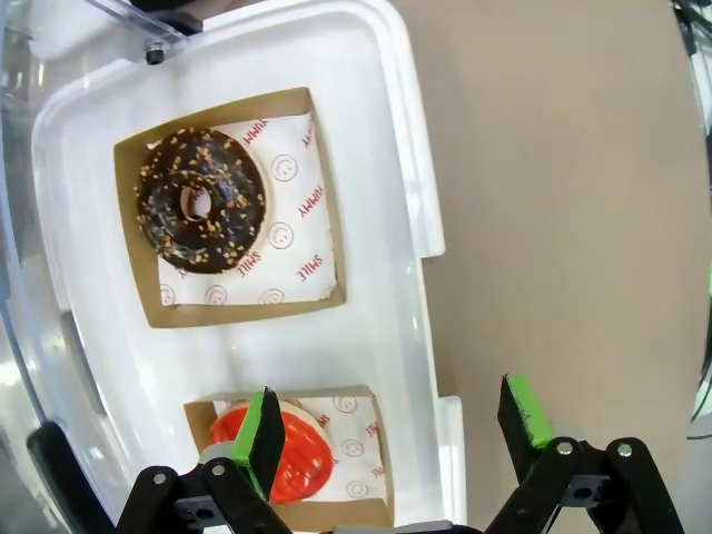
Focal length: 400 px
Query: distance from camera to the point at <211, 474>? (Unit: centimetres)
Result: ~9.2 centimetres
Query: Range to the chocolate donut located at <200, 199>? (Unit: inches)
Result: ~9.8 inches
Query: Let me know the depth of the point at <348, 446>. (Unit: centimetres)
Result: ~29.2 centimetres
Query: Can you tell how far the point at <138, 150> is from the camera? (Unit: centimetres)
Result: ~23.9 centimetres
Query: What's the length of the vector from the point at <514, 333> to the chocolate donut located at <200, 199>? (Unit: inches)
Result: ~9.3 inches
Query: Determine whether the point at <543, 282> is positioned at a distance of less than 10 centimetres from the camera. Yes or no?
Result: no
